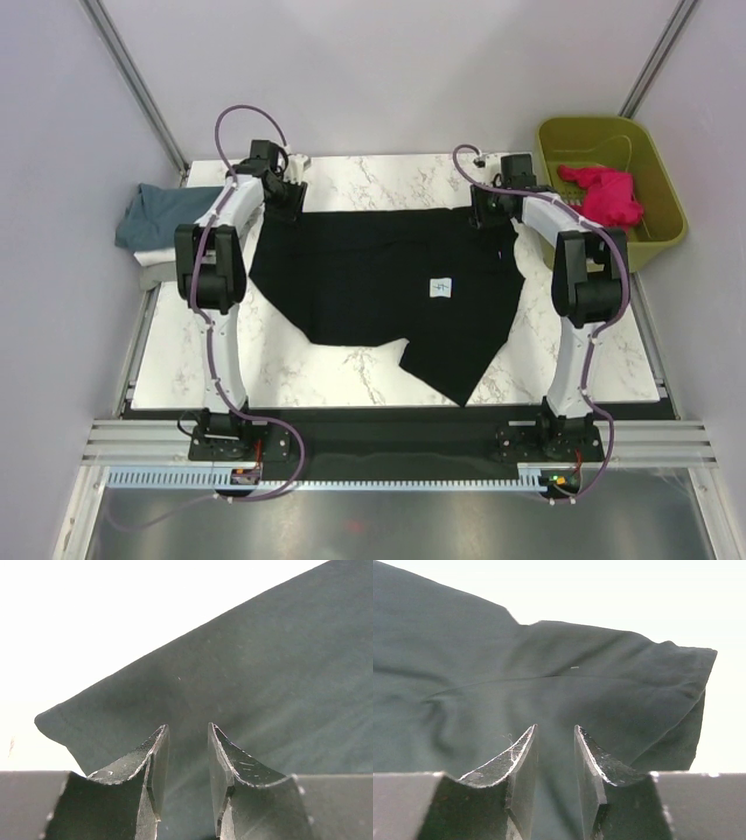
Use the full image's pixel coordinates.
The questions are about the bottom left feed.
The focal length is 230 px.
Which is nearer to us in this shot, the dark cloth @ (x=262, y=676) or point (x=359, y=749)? The dark cloth @ (x=262, y=676).
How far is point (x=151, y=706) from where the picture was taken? 7.0 inches.
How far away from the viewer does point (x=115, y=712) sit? 6.9 inches.
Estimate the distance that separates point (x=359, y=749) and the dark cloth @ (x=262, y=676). 5.0 inches.
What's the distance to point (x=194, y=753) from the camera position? 7.7 inches.
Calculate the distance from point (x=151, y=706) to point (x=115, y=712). 1.1 inches.
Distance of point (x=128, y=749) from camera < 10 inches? Yes.
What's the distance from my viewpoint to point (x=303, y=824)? 1.3 inches.
